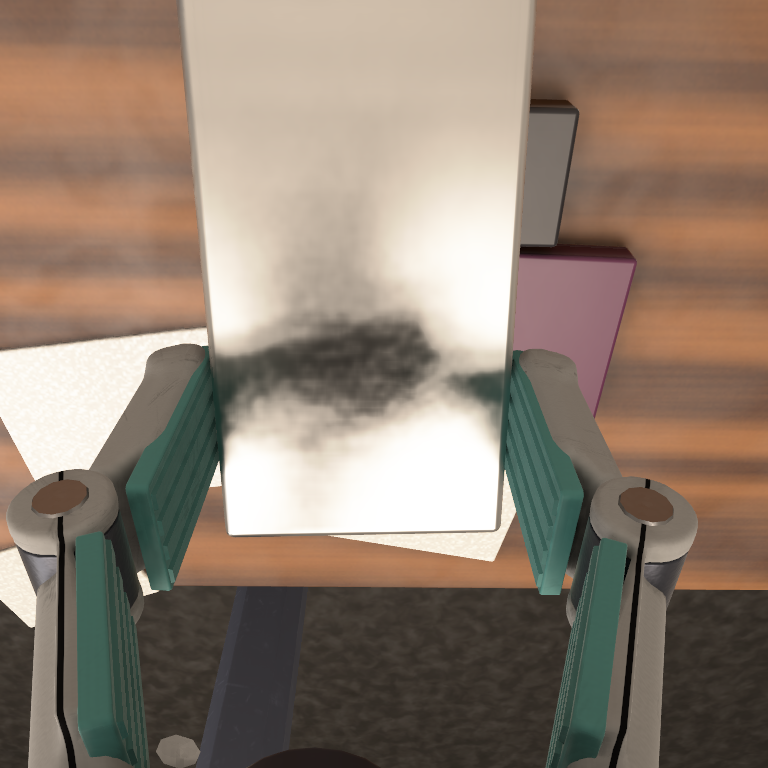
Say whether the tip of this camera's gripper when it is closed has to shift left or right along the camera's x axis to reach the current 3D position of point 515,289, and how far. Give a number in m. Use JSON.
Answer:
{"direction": "right", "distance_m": 0.030}

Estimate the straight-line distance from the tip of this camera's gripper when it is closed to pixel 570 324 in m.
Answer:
0.165

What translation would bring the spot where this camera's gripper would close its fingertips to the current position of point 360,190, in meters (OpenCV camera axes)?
(0.000, -0.043, -0.016)

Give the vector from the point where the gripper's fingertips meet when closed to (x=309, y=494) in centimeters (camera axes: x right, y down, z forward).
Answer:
(-1.1, 1.5, 0.5)

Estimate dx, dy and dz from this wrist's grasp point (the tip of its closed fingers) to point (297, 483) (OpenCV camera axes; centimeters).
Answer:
(-1.3, 1.2, 0.4)

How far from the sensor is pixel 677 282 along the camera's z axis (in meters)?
0.282

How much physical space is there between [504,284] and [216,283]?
0.177 feet

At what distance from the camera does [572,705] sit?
7.6 cm

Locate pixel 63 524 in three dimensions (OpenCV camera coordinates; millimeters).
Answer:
(-45, 20, 94)

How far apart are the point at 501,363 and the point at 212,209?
2.43 inches

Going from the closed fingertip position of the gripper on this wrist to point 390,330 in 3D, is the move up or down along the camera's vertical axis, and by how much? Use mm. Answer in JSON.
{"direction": "up", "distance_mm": 19}

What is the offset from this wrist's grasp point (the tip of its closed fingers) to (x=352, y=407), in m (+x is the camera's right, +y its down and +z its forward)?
(-0.002, -0.004, -0.002)

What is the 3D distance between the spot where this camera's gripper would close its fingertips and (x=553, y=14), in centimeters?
17.4

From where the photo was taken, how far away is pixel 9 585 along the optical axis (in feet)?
1.248

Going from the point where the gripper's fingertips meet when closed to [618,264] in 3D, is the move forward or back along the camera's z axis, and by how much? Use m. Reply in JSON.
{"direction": "forward", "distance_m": 0.125}

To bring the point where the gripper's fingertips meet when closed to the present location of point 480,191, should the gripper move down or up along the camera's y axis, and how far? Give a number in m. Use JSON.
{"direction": "up", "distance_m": 0.043}

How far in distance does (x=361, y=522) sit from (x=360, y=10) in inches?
3.82

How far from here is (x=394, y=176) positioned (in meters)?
0.119

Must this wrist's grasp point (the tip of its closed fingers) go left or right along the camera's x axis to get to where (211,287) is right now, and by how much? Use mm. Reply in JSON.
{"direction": "left", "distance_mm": 28}

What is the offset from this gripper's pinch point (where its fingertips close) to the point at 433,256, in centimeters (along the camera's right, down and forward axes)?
(1.4, -3.2, -1.1)
